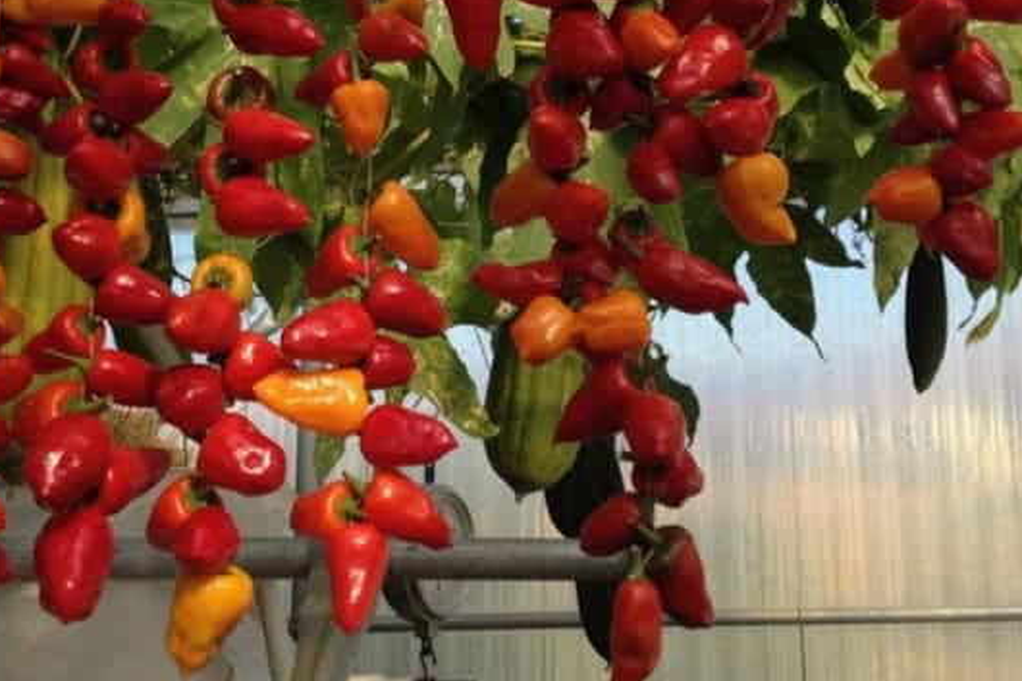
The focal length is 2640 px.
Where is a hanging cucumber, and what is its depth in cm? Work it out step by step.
Location: (924, 317)
Endpoints: (924, 247), (924, 392)
Apparent size = 392 - 247 = 145 px
Real size ≈ 16.9 cm
Depth = focal length · real size / apparent size = 2640 · 16.9 / 145 = 307.7 cm
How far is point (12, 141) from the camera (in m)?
2.027
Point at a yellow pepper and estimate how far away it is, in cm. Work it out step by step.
Location: (205, 614)
Endpoints: (178, 670), (234, 566)
Apparent size = √((234 - 178)² + (670 - 566)²) = 118 px
Real size ≈ 8.2 cm
Depth = focal length · real size / apparent size = 2640 · 8.2 / 118 = 183.5 cm
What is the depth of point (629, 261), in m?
1.971
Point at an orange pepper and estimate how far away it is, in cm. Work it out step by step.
Location: (317, 398)
Endpoints: (253, 388), (369, 406)
Apparent size = √((369 - 253)² + (406 - 388)²) = 117 px
Real size ≈ 8.2 cm
Depth = focal length · real size / apparent size = 2640 · 8.2 / 117 = 185.0 cm
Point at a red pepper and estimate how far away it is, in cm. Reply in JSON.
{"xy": [633, 637], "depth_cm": 189.0}
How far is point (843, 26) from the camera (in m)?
2.586
